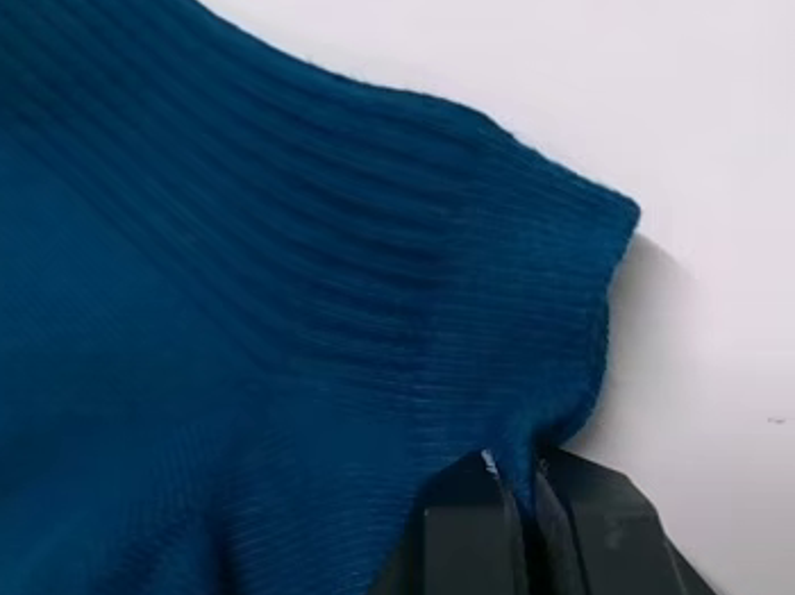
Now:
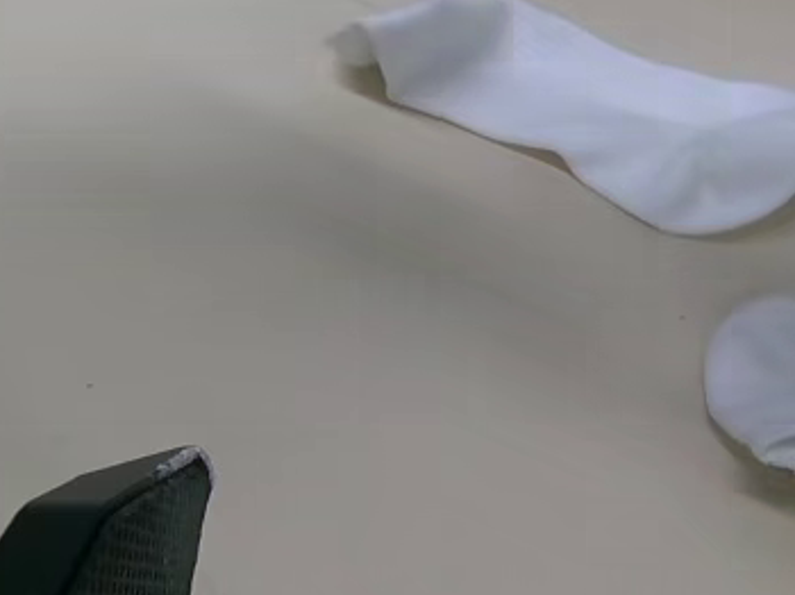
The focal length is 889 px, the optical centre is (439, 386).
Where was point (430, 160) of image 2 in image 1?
out of view
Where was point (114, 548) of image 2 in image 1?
on the gripper
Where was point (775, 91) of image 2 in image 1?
out of view
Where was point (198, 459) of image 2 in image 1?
on the gripper
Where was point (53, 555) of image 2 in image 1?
on the gripper
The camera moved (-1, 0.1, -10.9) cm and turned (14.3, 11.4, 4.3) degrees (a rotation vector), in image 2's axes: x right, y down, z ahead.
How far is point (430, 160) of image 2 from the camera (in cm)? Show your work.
Match in image 1: out of view, so can't triangulate
Depth ≈ 30.4 cm
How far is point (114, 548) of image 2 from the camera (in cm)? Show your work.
Match in image 1: it moves with the camera, so can't triangulate
Depth ≈ 7.4 cm
